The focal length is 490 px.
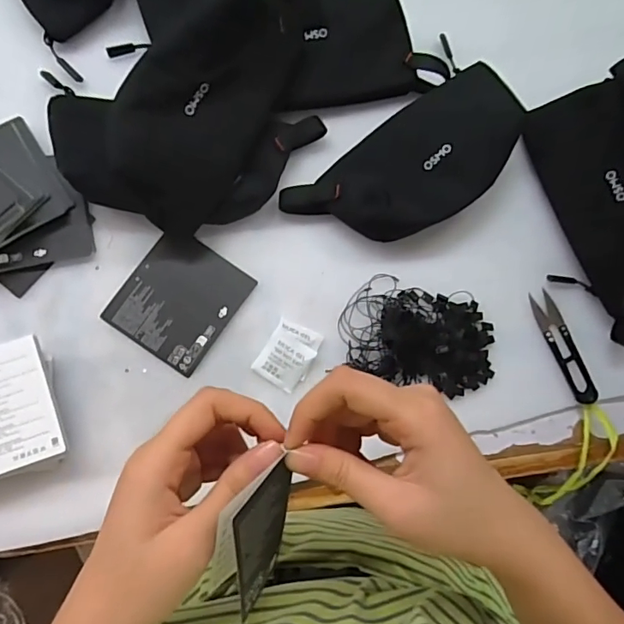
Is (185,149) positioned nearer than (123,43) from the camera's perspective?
Yes

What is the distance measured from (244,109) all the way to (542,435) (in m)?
0.371

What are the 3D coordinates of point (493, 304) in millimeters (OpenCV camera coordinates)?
(160, -6, 430)

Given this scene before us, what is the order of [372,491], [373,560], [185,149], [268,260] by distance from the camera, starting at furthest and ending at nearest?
[268,260] > [185,149] > [373,560] > [372,491]

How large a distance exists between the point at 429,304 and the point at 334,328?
86 millimetres

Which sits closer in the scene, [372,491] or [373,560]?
[372,491]

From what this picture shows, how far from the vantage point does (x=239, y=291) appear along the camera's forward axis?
0.410 metres

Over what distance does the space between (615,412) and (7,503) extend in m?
0.520

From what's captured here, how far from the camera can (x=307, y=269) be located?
1.387 ft

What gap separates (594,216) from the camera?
1.367 ft

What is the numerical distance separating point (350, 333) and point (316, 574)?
18.3cm

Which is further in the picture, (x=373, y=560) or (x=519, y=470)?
(x=519, y=470)

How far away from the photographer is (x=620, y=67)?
0.404 meters

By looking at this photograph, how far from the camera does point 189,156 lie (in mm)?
379

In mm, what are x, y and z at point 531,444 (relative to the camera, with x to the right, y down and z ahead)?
(191, 115, 422)

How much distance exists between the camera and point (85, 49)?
0.430 metres

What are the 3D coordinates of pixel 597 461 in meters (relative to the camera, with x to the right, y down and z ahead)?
(0.246, 0.129, 0.419)

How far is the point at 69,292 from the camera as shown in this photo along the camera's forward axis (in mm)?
403

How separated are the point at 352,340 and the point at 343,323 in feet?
0.055

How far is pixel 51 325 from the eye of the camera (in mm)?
399

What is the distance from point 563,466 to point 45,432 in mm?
420

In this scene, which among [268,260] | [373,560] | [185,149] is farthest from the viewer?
[268,260]

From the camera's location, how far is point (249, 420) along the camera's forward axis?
240 millimetres
